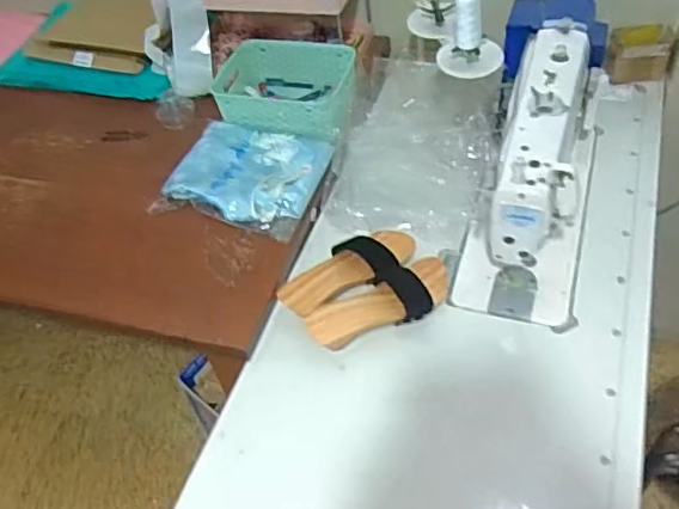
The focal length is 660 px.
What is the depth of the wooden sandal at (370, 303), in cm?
97.9
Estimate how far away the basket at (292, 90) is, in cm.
126.3
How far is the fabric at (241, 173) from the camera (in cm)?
115.7
